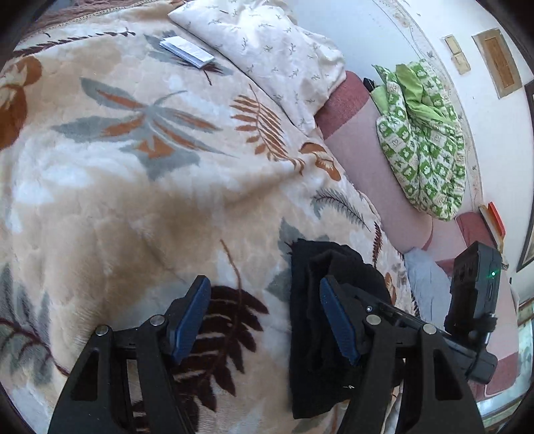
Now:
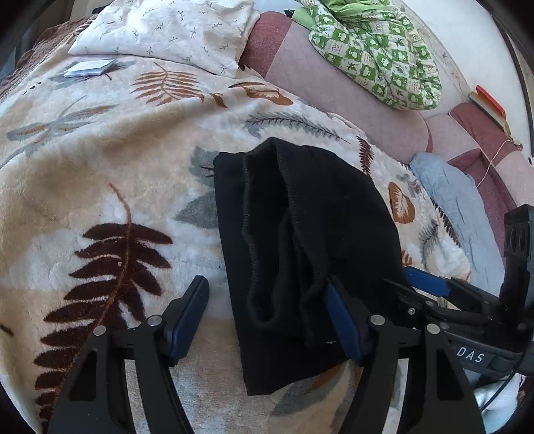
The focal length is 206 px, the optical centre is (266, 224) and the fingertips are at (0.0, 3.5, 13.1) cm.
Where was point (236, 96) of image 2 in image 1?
[310, 165]
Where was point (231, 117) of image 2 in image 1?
[305, 189]
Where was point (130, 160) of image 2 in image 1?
[238, 218]
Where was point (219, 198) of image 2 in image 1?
[294, 280]
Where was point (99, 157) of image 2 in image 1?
[221, 209]
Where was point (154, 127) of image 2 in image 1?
[261, 189]
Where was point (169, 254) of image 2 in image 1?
[263, 321]
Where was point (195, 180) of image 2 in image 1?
[280, 254]
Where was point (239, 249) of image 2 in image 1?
[301, 322]
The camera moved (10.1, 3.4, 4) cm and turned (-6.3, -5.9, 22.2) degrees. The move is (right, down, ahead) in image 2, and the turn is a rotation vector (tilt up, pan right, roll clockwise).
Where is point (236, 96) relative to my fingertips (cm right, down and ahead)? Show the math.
In image 1: (310, 165)
Lens distortion: too large to triangulate
Depth by eye ≈ 26.4 cm
Right of the camera ≈ -4.4 cm
Down from the camera ≈ -19.2 cm
Offset = (right, down, depth) - fingertips = (-4.4, -19.2, 26.4) - (0.0, 3.5, 13.1) = (-4.4, -22.7, 13.3) cm
If I closed now, would that point be between the fingertips? no
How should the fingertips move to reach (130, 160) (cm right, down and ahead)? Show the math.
In image 1: (238, 218)
Lens distortion: too large to triangulate
Depth by eye ≈ 13.6 cm
Right of the camera ≈ -11.1 cm
Down from the camera ≈ -5.3 cm
Offset = (right, down, depth) - fingertips = (-11.1, -5.3, 13.6) - (0.0, 3.5, 13.1) = (-11.1, -8.8, 0.5) cm
If I closed now, would that point be between the fingertips? no
